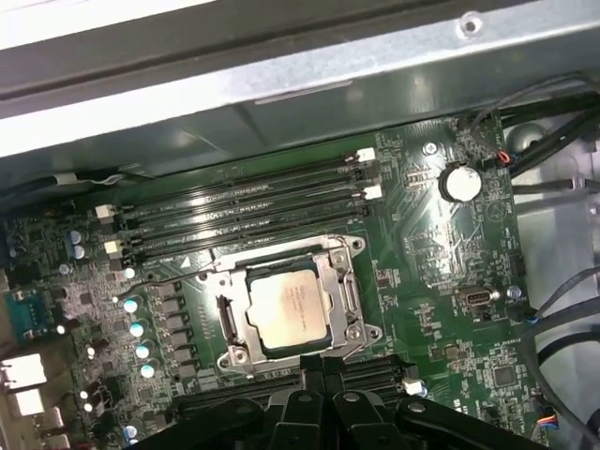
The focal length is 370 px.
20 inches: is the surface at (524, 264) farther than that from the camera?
No
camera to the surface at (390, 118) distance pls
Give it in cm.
19 centimeters
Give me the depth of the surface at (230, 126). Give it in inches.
5 inches
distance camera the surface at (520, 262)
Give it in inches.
9 inches
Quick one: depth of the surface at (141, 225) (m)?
0.22 meters
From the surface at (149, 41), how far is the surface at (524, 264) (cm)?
23 centimeters
